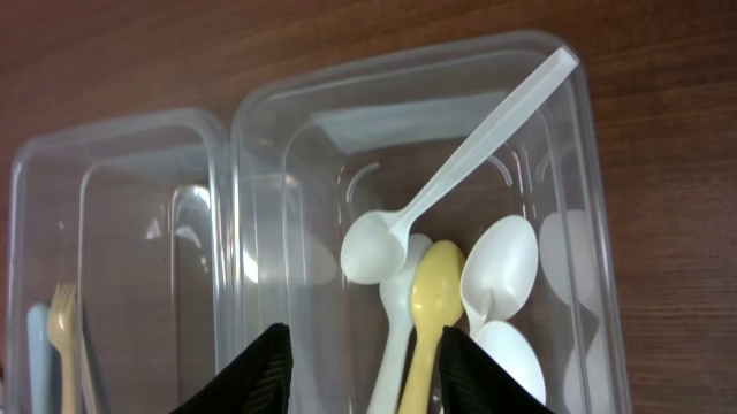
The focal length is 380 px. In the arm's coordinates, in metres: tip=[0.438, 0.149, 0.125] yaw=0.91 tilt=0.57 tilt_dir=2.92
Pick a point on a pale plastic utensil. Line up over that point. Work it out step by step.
Pale plastic utensil: at (395, 289)
Going straight down, the gripper lands at: (422, 284)
Error right in the picture ≈ -0.017 m
Error up in the picture ≈ -0.004 m
Picture right, in the arm's axes = (cos(yaw), sin(yaw)) = (cos(0.91), sin(0.91)) = (0.614, 0.790)
Picture up, in the arm's axes = (-sin(yaw), cos(yaw)) = (-0.790, 0.614)
Move = error right × picture right + error up × picture up = -0.017 × (0.614, 0.790) + (-0.004) × (-0.790, 0.614) = (-0.007, -0.016) m
New position = tip + move = (0.438, 0.149) + (-0.007, -0.016) = (0.431, 0.133) m
Length of the move = √((-0.007)² + (-0.016)²) = 0.017 m
Lined up before the move (within 0.02 m)? 0.017 < 0.02, so yes
